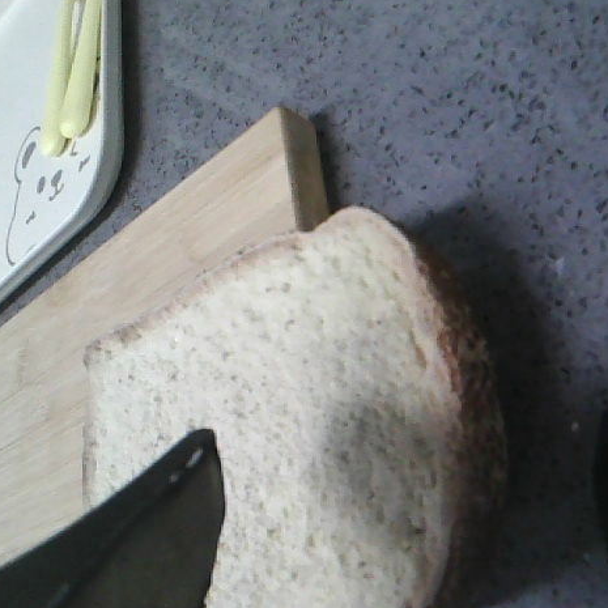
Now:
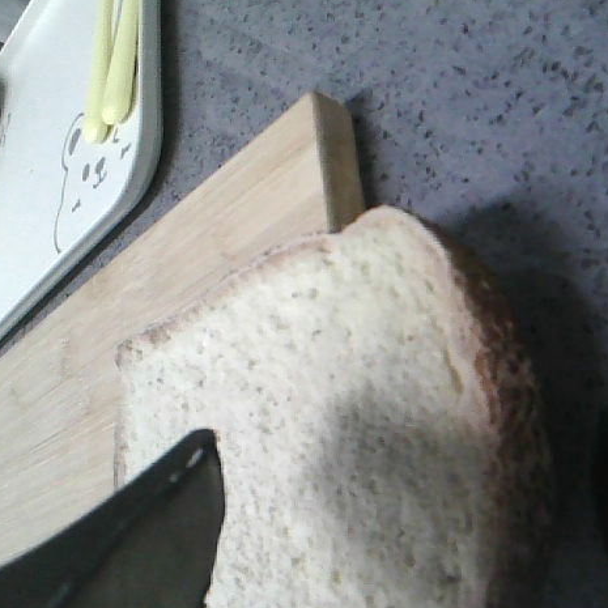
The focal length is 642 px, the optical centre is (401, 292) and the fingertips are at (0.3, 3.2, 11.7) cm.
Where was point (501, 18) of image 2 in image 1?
[455, 45]
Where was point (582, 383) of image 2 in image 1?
[529, 362]
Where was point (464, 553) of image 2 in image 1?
[430, 506]
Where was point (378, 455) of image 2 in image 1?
[350, 428]
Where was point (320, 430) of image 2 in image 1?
[294, 411]
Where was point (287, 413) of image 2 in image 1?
[261, 398]
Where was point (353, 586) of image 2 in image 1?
[327, 547]
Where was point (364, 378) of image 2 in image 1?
[335, 360]
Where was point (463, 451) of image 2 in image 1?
[427, 417]
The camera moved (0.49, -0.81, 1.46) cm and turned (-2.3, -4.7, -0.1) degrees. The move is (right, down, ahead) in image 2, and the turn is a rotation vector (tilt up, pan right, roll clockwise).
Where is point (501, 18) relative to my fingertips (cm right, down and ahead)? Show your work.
Same point in image 1: (455, 45)
Lens distortion: small
With the camera's turn undone = (455, 45) rotated by (2.3, 4.7, 0.1) degrees = (510, 12)
Parallax in x = 510 - 501 = 9 px, too small to triangulate
Depth by eye ~ 17.6 cm
Right of the camera = (x - centre x) * depth / focal length = (501 - 401) * 17.6 / 642 = 2.7 cm
Down from the camera = (y - centre y) * depth / focal length = (18 - 292) * 17.6 / 642 = -7.5 cm
From the fingertips = (right, down, depth) - fingertips = (2.7, -7.5, 17.6) - (0.3, 3.2, 11.7) = (2.4, -10.7, 5.9) cm
Would the fingertips close on that exact spot? no
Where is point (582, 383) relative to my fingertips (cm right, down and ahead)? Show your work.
Same point in image 1: (529, 362)
Lens distortion: small
With the camera's turn undone = (529, 362) rotated by (2.3, 4.7, 0.1) degrees = (584, 337)
Parallax in y = 337 - 383 = -46 px
Pixels from centre = 337 - 292 = 45 px
Depth = (focal length * move down - pixels from centre * move ahead) / parallax = (642 * (-0.81) - 45 * 1.46) / (-46) = (-520.02 - 65.7) / (-46) = -585.72 / (-46) = 12.7 cm
Right of the camera = (x - centre x) * depth / focal length = (582 - 401) * 12.7 / 642 = 3.6 cm
Down from the camera = (y - centre y) * depth / focal length = (383 - 292) * 12.7 / 642 = 1.8 cm
From the fingertips = (right, down, depth) - fingertips = (3.6, 1.8, 12.7) - (0.3, 3.2, 11.7) = (3.3, -1.4, 1.0) cm
Would the fingertips close on that exact spot? maybe
